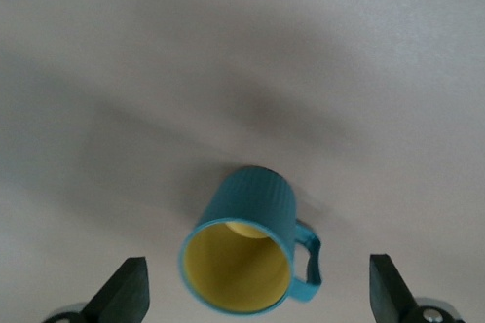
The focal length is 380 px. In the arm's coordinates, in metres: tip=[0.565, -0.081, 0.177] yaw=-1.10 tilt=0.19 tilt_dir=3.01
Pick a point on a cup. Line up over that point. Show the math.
Cup: at (237, 255)
Where the gripper would land: (291, 140)
Offset right in the image ≈ -0.045 m
Offset up in the image ≈ -0.096 m
Image right, in the arm's axes = (cos(yaw), sin(yaw)) = (cos(-1.10), sin(-1.10)) = (0.454, -0.891)
Image up, in the arm's axes = (-sin(yaw), cos(yaw)) = (0.891, 0.454)
Move = offset right × image right + offset up × image up = -0.045 × (0.454, -0.891) + (-0.096) × (0.891, 0.454) = (-0.106, -0.003) m
New position = tip + move = (0.565, -0.081) + (-0.106, -0.003) = (0.459, -0.084) m
Length of the move = √((-0.106)² + (-0.003)²) = 0.106 m
Lined up to begin with (within 0.02 m)? 0.106 ≥ 0.02, so no
